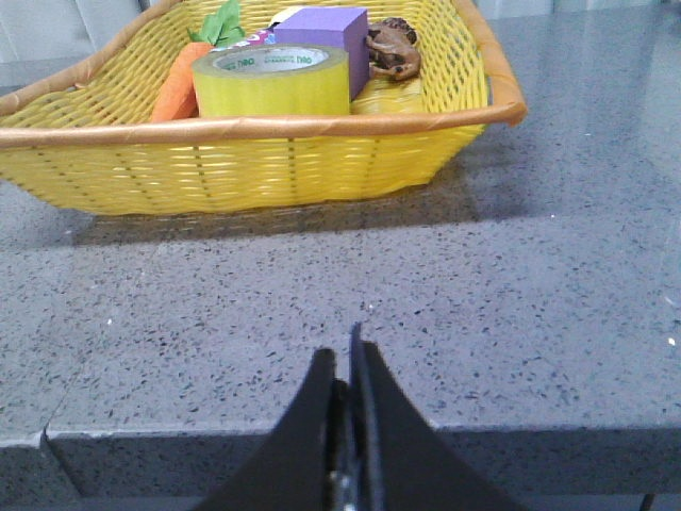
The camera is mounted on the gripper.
lens-to-toy carrot at x=179, y=77 distance: 43.5 centimetres
Euclidean the yellow basket at x=266, y=160–the toy carrot at x=179, y=77: 21.3 centimetres
the yellow basket at x=266, y=160 distance from lens: 26.9 centimetres
straight-line distance the point at x=308, y=63 to the purple box at x=325, y=34: 4.1 centimetres
point-to-point distance the point at x=410, y=122–the point at x=408, y=358: 11.5 centimetres
farther-by the purple box at x=325, y=34 vs the point at x=311, y=94: 7.0 centimetres
the point at x=405, y=73 distance from viewpoint: 45.1 centimetres
distance camera to the point at x=308, y=63: 38.5 centimetres
